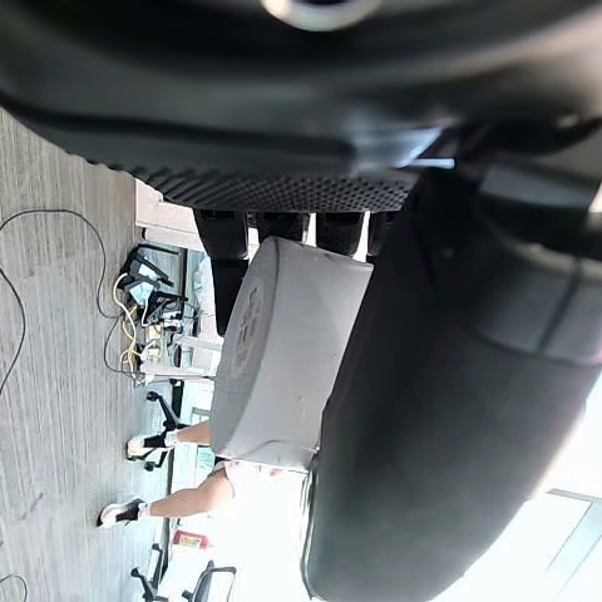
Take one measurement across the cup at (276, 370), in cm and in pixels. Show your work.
Actual size ≈ 5.8 cm
Endpoints: (248, 461), (315, 249)
Apparent size = √((315 − 248)² + (461 − 249)²) = 222 px
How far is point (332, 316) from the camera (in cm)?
9.1
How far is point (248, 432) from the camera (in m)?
0.090
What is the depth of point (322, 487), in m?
0.063
